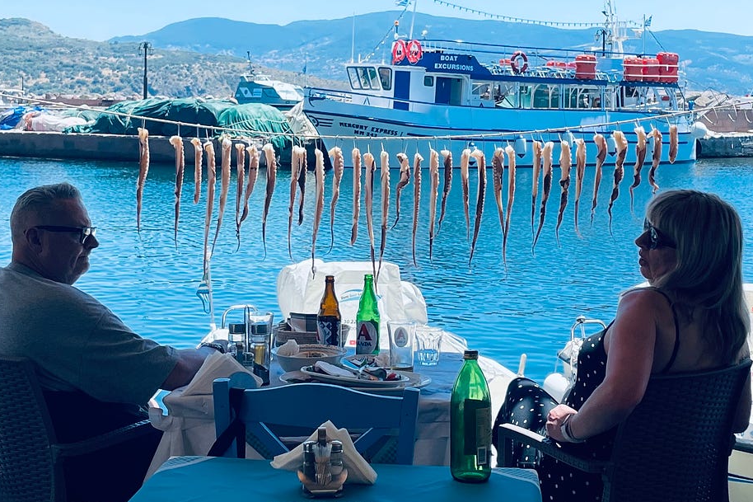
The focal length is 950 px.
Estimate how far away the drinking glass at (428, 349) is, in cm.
323.7
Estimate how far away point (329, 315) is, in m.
3.189
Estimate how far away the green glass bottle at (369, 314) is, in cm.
313.1
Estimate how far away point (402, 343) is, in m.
3.211
